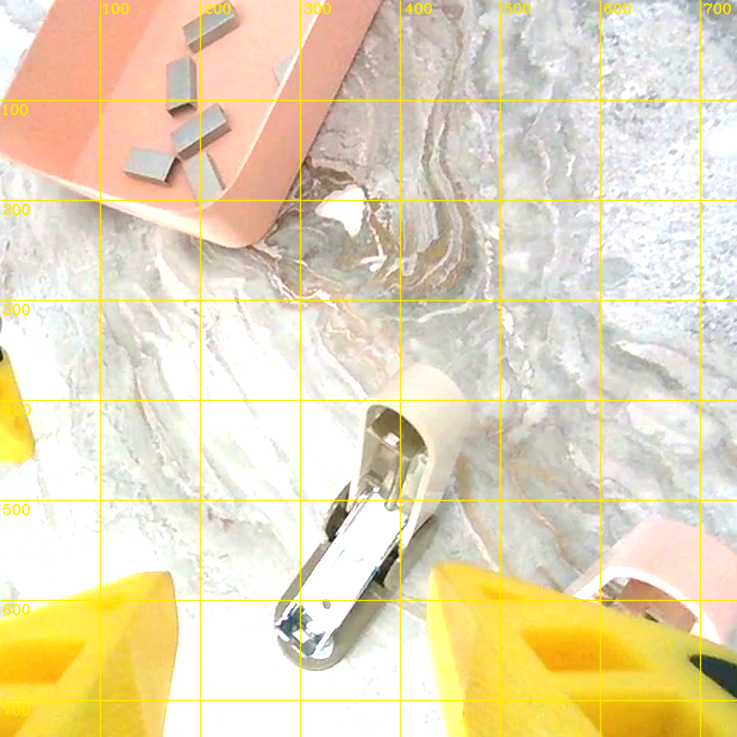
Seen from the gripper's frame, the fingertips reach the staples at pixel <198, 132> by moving 4.2 cm to the left, 5.4 cm up and 21.0 cm forward.
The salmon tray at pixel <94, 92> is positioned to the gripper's left.
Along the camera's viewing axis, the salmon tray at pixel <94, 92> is 28.6 cm out.
